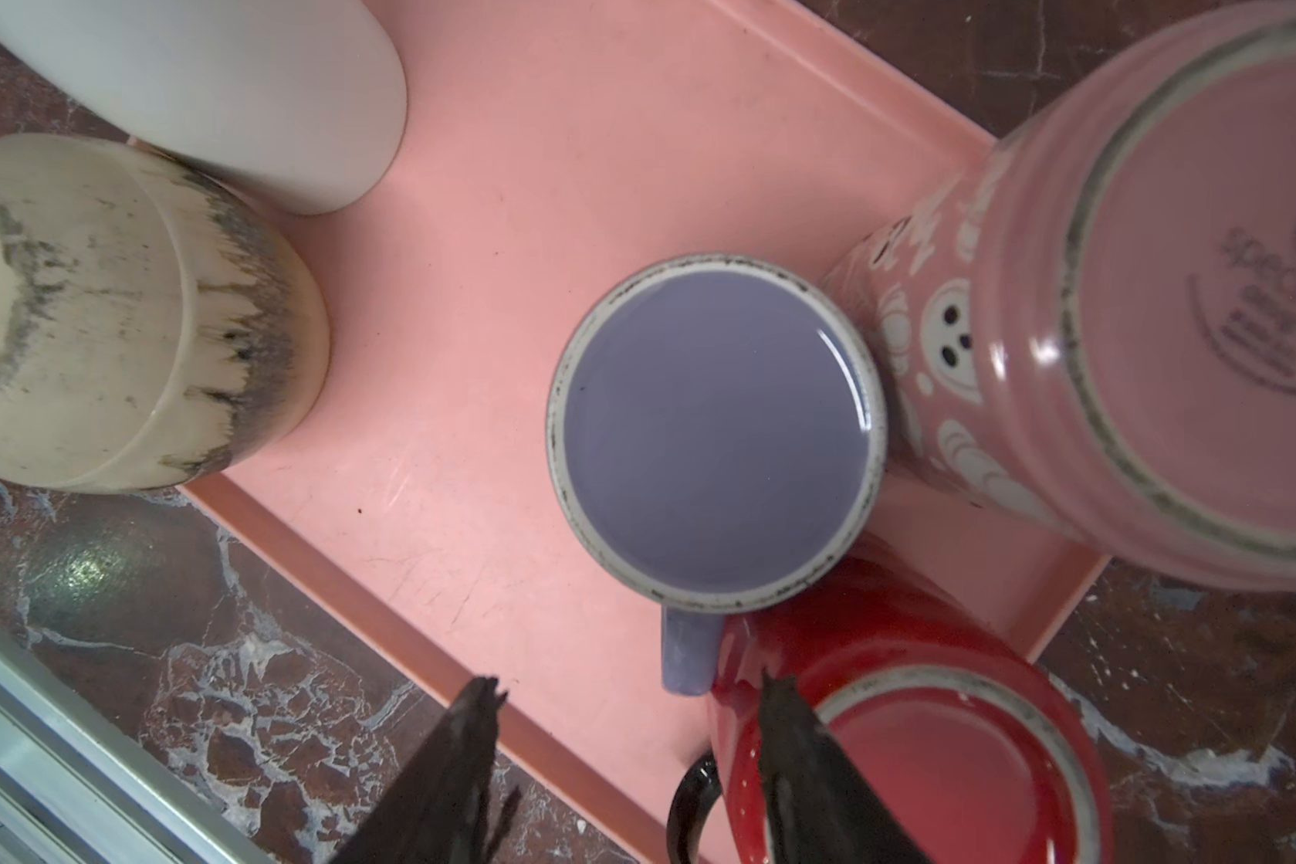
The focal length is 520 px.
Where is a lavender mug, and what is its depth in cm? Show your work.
Location: (715, 398)
Opposite edges: (627, 279), (806, 586)
Size in the image = sqrt((806 - 627)^2 + (586 - 279)^2) = 355 px
True size: about 7.3 cm
Depth = focal length * true size / size in the image = 520 * 7.3 / 355 = 10.7 cm
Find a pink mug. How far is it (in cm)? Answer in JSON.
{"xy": [1116, 312], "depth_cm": 7.8}
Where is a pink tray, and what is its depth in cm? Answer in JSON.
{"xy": [643, 113], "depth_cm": 19.8}
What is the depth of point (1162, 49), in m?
0.079
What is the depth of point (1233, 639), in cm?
18.8
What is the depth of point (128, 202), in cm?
13.8
